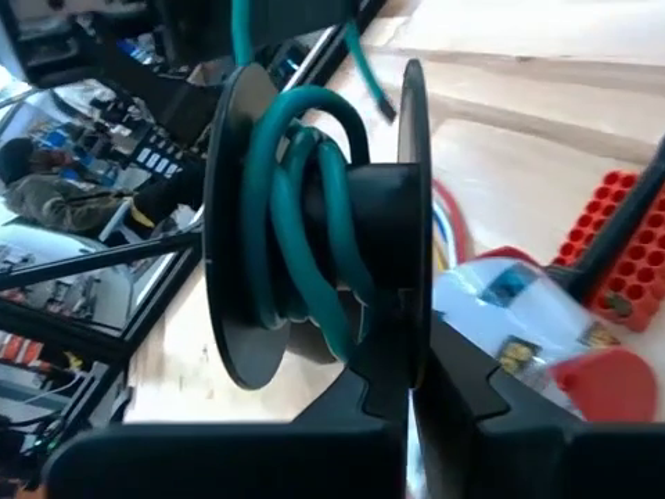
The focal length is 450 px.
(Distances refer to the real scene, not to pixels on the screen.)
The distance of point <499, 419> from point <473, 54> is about 15.2 inches.
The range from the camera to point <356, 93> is 21.2 inches.
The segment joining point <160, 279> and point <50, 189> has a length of 88.4 inches.
